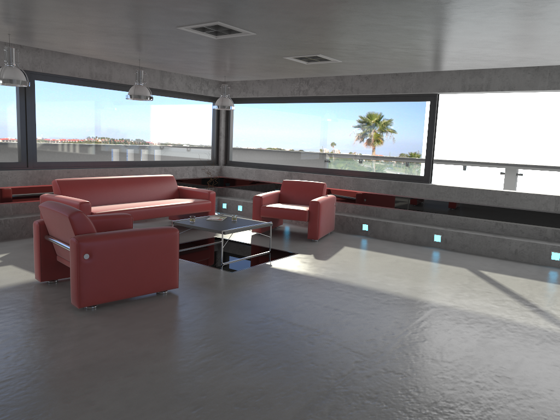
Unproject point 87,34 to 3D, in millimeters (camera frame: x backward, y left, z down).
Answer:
(-5336, 2115, -1928)

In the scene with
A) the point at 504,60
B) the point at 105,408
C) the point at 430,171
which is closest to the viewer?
the point at 105,408

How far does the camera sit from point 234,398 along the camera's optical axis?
2969mm

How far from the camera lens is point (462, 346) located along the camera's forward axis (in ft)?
12.8

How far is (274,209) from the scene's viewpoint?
25.7 feet

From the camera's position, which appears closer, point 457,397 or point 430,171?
point 457,397

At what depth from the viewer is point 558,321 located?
15.0ft

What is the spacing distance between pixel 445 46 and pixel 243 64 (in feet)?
9.76

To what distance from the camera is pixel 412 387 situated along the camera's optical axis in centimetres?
321

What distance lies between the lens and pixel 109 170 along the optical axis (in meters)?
8.55

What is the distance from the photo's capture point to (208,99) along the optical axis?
10434mm

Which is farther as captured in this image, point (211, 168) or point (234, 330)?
point (211, 168)

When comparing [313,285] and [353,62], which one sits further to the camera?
[353,62]

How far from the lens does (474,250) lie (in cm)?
739

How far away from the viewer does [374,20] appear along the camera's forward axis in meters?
4.19

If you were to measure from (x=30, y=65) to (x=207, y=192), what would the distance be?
3.29 m

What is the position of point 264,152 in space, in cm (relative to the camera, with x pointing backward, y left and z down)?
(-1032, 32, -123)

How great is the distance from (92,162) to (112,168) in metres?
0.37

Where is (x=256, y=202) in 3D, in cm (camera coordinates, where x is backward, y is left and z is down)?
(-802, 38, -12)

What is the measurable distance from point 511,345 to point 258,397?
225 centimetres

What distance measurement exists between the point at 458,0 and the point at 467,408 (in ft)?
9.18

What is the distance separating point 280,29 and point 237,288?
2664 millimetres

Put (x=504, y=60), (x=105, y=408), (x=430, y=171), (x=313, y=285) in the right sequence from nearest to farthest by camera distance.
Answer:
1. (x=105, y=408)
2. (x=313, y=285)
3. (x=504, y=60)
4. (x=430, y=171)
